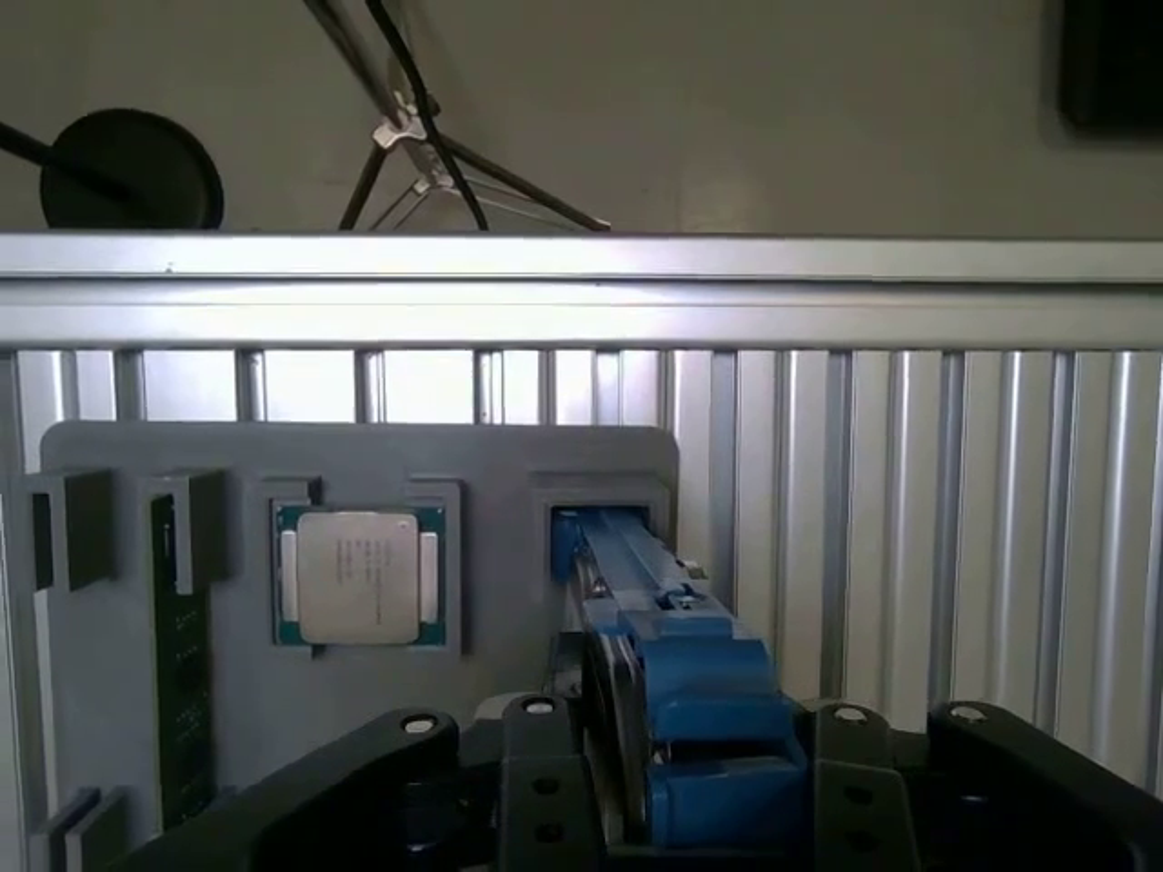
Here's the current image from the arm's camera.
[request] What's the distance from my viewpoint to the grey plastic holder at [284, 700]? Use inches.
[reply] The grey plastic holder at [284, 700] sits about 9.4 inches away.
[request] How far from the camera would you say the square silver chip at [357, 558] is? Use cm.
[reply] About 22.5 centimetres from the camera.
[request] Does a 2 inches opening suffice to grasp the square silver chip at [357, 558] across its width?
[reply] Yes.
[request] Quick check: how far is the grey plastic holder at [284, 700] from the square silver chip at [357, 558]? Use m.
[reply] Roughly 0.060 metres in a straight line.
